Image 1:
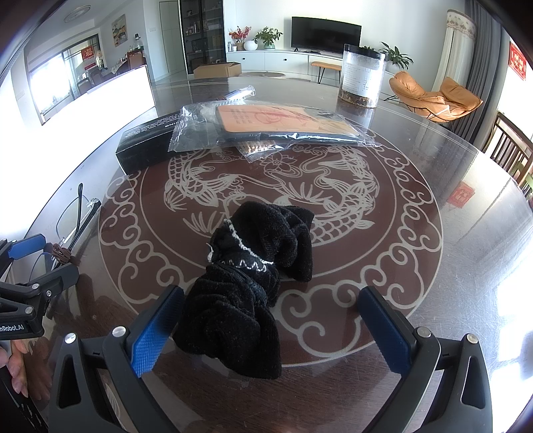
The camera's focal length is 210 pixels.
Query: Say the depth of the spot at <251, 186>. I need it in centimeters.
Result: 16.9
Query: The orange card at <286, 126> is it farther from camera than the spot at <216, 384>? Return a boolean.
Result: True
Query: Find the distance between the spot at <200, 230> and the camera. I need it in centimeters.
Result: 14.3
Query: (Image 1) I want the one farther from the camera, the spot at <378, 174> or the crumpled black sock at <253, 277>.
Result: spot at <378, 174>
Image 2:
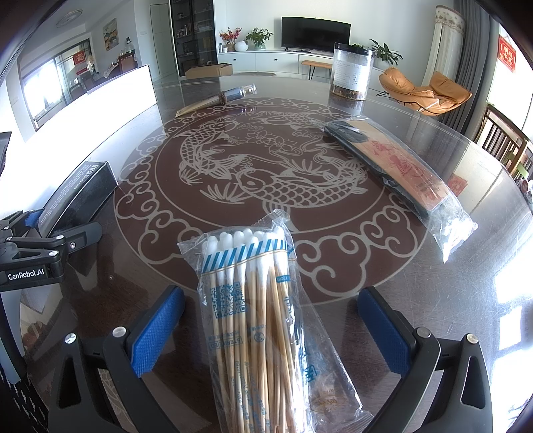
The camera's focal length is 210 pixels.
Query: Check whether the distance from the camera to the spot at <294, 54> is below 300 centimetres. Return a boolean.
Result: True
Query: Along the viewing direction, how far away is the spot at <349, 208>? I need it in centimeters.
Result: 15.4
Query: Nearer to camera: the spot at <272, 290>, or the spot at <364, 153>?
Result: spot at <272, 290>
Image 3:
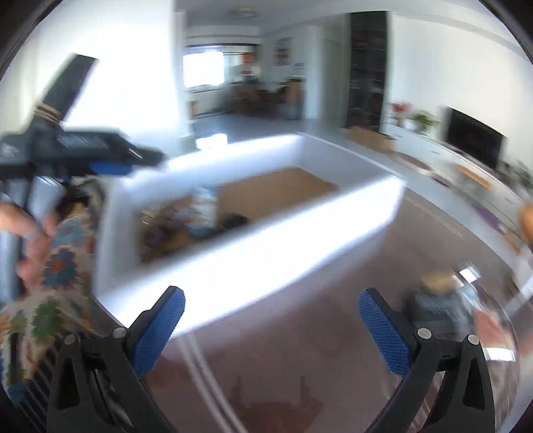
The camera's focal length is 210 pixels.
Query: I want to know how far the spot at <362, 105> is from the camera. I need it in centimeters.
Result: 269.4
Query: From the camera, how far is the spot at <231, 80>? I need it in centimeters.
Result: 382.9
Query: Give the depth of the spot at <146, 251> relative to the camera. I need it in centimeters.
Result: 30.2
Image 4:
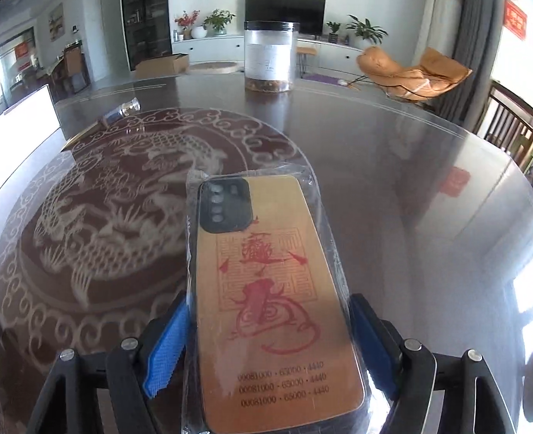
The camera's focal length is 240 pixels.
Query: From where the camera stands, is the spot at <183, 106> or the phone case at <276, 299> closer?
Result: phone case at <276, 299>
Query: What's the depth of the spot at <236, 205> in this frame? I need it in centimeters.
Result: 14.5
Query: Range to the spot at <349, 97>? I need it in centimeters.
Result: 34.7
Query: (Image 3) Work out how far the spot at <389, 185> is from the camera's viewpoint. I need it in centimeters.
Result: 29.6
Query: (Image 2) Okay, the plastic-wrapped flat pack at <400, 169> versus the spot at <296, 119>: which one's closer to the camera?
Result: plastic-wrapped flat pack at <400, 169>
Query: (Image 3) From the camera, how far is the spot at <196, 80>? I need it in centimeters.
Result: 340.5
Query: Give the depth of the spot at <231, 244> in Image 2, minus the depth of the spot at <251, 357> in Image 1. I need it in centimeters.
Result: 2.9
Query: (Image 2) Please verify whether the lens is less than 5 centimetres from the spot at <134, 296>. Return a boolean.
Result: False
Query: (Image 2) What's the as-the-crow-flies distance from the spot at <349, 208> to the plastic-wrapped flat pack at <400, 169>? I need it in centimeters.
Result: 8.0
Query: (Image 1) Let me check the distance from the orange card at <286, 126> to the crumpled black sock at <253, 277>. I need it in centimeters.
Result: 14.9
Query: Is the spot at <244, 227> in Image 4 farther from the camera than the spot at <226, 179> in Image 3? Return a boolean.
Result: False
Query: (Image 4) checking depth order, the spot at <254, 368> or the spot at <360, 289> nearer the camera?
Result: spot at <254, 368>
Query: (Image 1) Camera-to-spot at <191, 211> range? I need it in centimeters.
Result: 15.3
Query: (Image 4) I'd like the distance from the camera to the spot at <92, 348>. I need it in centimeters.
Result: 9.4
